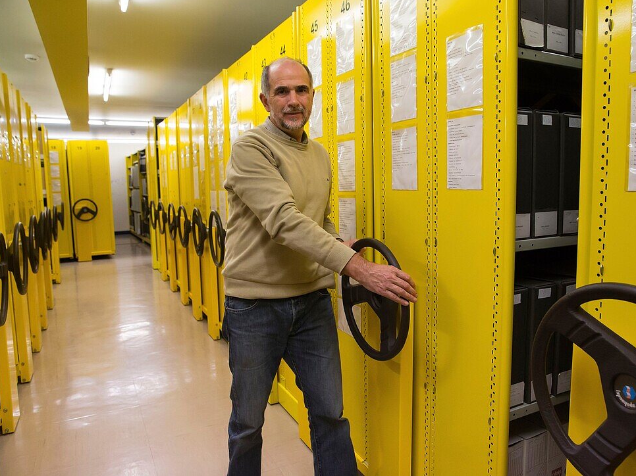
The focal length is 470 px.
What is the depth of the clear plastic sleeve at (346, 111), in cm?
206.6
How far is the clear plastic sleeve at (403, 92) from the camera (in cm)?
169.3
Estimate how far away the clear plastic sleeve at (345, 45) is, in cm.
202.9
